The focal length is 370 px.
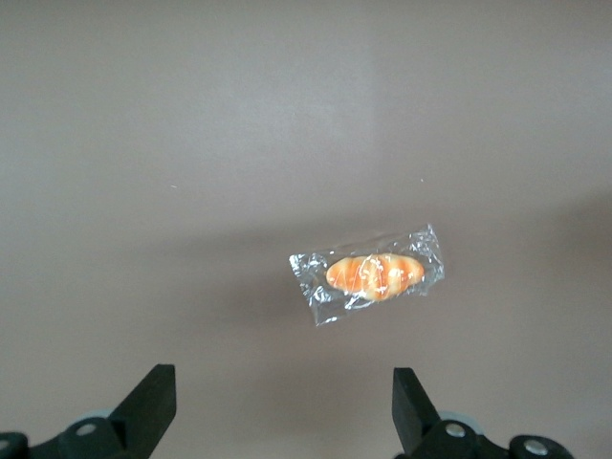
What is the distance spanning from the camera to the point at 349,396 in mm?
552

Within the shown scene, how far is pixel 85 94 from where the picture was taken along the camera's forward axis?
46.3 cm

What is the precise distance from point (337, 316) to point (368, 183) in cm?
19.3

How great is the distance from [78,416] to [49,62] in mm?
478

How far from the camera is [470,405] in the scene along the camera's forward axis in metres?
0.57

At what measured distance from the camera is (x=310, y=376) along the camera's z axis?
54.3 centimetres

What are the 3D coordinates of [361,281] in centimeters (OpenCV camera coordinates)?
(7.2, 6.4, 50.3)

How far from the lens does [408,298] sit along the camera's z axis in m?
0.54

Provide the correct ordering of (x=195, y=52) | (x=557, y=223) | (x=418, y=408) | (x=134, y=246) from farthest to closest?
(x=557, y=223)
(x=134, y=246)
(x=195, y=52)
(x=418, y=408)

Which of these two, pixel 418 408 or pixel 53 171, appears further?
pixel 53 171

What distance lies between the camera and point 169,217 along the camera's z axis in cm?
49.6

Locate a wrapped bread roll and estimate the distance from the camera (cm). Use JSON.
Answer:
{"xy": [374, 275], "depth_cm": 49.9}

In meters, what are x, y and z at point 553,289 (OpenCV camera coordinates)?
(0.364, 0.082, 0.549)

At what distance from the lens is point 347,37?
1.548 feet

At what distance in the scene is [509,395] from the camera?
571 millimetres

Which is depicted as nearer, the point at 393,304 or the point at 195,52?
the point at 195,52

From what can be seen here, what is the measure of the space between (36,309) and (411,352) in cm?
53.2

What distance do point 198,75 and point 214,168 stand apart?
0.388ft
